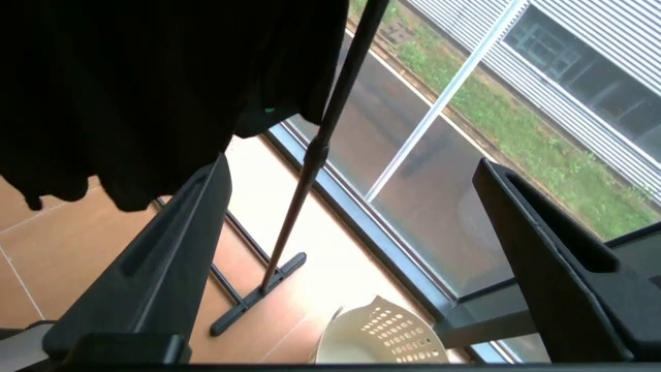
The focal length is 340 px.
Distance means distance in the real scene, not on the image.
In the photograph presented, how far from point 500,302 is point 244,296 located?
31.74 inches

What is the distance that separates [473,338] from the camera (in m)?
1.023

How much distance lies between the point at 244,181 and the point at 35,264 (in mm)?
682

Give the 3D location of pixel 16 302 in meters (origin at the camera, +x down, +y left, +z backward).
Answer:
(0.318, 0.879, -0.912)

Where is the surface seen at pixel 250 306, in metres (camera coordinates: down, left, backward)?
(0.393, 0.265, -1.102)

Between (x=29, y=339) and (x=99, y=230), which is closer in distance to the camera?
(x=29, y=339)

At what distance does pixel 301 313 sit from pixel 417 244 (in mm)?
536

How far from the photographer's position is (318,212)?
133.9 centimetres

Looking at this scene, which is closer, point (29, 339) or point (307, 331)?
point (29, 339)

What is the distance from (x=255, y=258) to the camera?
117.6 cm

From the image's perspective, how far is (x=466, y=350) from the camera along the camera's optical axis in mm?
1191

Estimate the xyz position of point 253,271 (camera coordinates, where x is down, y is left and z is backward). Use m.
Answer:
(0.290, 0.267, -1.158)

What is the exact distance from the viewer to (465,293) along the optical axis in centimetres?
127.1

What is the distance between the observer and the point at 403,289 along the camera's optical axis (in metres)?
1.288

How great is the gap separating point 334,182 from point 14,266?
1.071m

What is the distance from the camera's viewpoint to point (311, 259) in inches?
49.04

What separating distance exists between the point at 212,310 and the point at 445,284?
86.4 cm

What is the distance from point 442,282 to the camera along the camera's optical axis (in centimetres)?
130.2

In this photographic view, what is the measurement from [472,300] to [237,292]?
82.4 centimetres

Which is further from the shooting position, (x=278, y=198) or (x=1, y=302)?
(x=278, y=198)

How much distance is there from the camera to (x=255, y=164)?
1354mm
